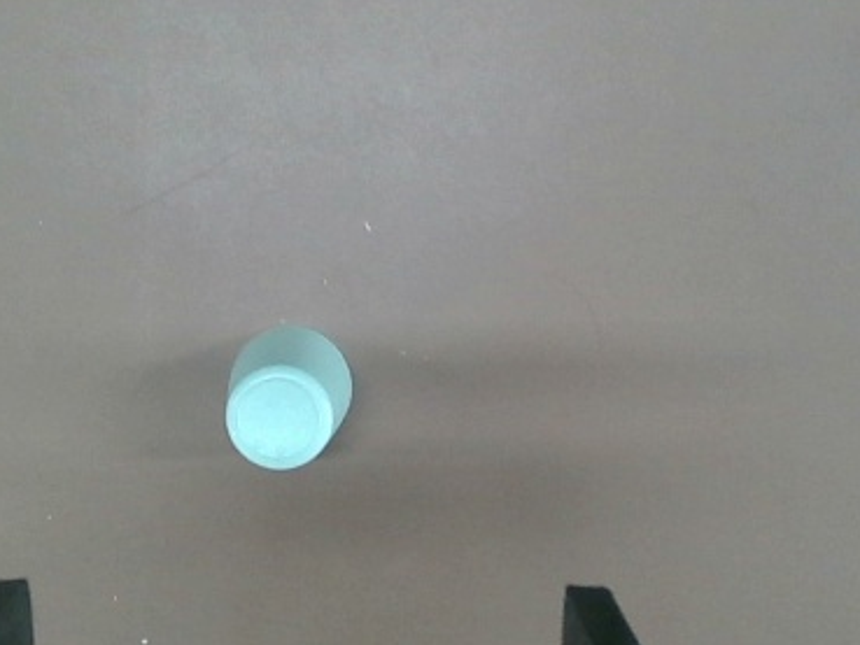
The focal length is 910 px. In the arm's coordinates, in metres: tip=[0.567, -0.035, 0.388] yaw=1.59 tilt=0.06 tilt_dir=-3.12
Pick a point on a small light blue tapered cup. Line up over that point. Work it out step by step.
Small light blue tapered cup: pixel (292, 376)
Going straight down, the gripper lands at: (344, 341)
Gap right in the image ≈ -0.025 m
Gap up in the image ≈ -0.008 m
Image right, in the arm's axes = (cos(yaw), sin(yaw)) = (cos(1.59), sin(1.59)) = (-0.019, 1.000)
Image up, in the arm's axes = (-sin(yaw), cos(yaw)) = (-1.000, -0.019)
Move = gap right * image right + gap up * image up = -0.025 * (-0.019, 1.000) + (-0.008) * (-1.000, -0.019) = (0.008, -0.025) m
New position = tip + move = (0.567, -0.035) + (0.008, -0.025) = (0.575, -0.060) m
Length of the move = sqrt(0.008^2 + (-0.025)^2) = 0.026 m
Lined up before the move (within 0.02 m)? 0.026 >= 0.02, so no
